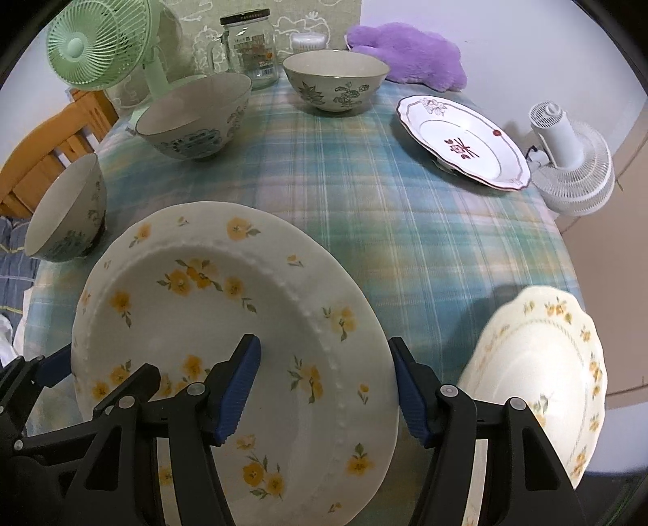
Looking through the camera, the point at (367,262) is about 18 centimeters away.
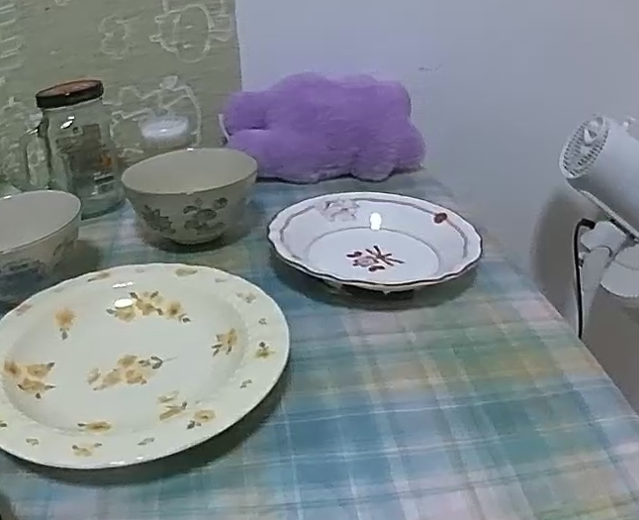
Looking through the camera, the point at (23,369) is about 35 centimeters away.
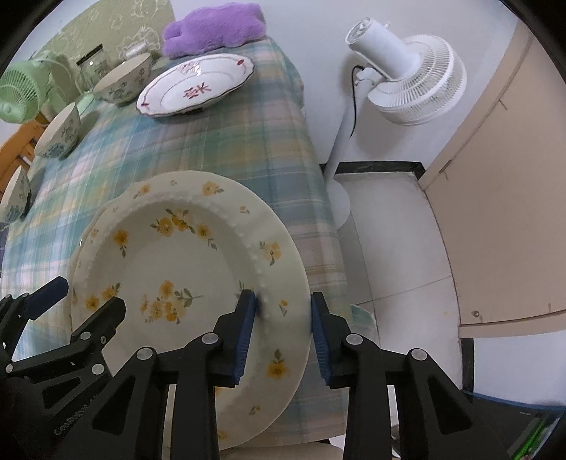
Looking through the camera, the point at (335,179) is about 103 centimeters away.
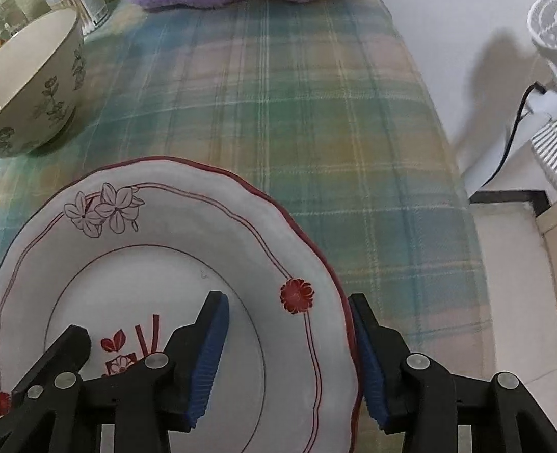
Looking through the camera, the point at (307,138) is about 16 centimeters away.
